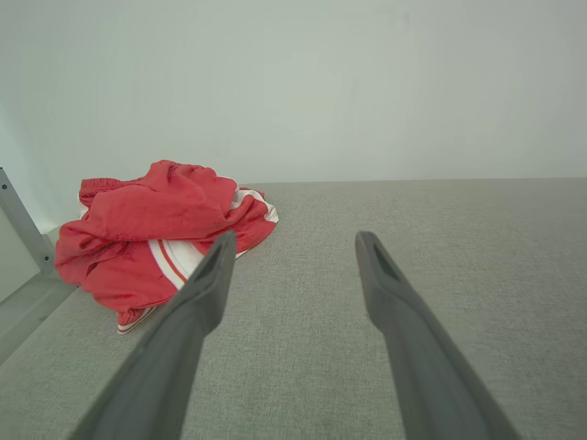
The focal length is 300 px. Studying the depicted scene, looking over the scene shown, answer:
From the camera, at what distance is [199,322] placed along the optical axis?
0.251 ft

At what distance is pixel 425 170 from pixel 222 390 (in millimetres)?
605

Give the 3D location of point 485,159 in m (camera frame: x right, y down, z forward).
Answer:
(0.404, -0.127, 0.623)

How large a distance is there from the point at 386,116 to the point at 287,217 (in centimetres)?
36.3

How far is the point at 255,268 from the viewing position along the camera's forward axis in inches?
12.25

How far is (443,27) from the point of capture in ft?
1.772

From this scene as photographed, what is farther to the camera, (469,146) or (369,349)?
(469,146)

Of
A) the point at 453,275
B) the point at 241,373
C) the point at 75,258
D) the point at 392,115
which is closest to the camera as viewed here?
the point at 241,373

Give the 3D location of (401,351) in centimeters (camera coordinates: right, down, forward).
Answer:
(2.7, 3.3, 7.1)

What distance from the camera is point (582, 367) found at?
0.188 meters

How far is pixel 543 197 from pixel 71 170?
3.332ft

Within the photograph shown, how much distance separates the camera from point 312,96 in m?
0.624

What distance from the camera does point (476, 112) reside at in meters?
0.589

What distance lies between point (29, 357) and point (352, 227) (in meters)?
0.349

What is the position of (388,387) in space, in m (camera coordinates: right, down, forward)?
(0.065, 0.115, 0.196)

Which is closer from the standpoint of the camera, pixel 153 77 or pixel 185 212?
pixel 185 212

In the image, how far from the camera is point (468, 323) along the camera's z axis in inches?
8.87

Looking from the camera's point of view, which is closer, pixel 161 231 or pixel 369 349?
pixel 369 349

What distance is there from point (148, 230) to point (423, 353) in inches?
11.19

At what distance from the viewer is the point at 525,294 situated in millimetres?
241

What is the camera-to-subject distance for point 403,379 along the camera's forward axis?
6.8 cm

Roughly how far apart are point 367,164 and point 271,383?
54.8cm

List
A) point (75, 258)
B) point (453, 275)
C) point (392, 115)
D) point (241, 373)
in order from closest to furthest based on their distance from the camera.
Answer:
point (241, 373) → point (453, 275) → point (75, 258) → point (392, 115)
